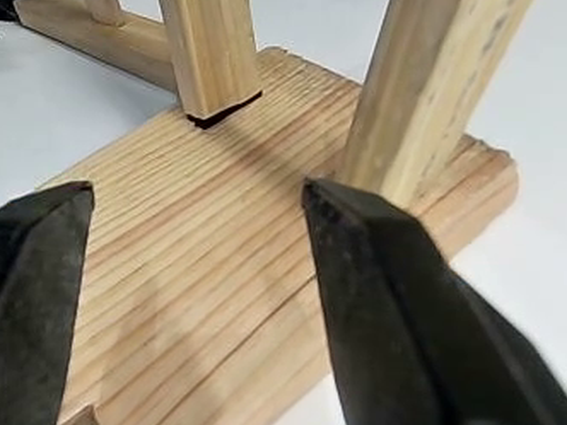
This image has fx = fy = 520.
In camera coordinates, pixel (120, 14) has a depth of 295 mm.
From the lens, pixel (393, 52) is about 127 mm away.
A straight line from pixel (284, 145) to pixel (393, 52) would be 84 mm long.
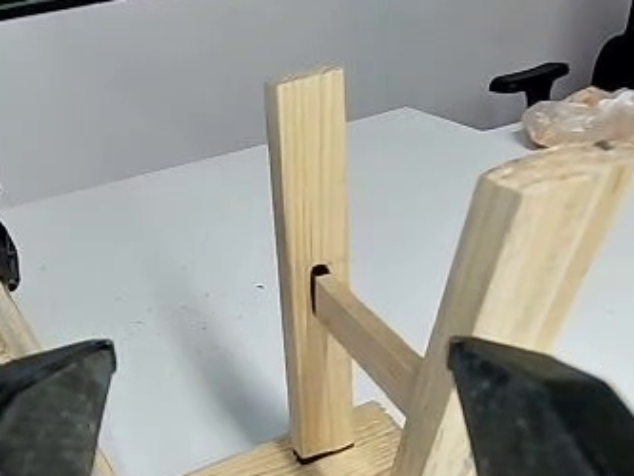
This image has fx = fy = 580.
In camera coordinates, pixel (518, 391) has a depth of 75 mm.
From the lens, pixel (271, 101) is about 234 mm away.
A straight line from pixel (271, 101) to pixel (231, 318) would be 296 mm long.
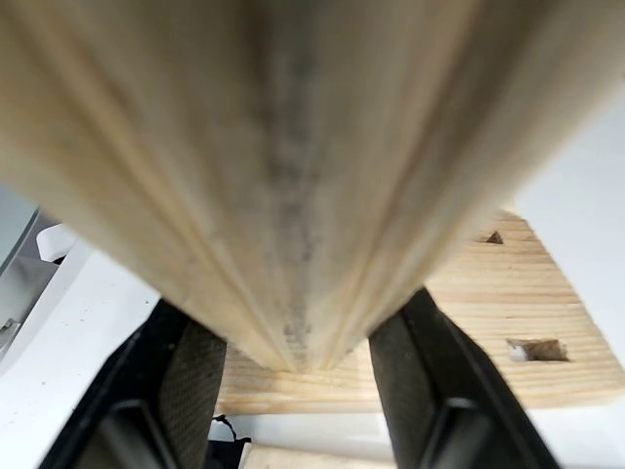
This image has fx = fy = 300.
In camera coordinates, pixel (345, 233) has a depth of 48 mm.
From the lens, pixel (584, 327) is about 154 mm away.
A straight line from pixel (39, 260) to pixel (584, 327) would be 319 mm long.
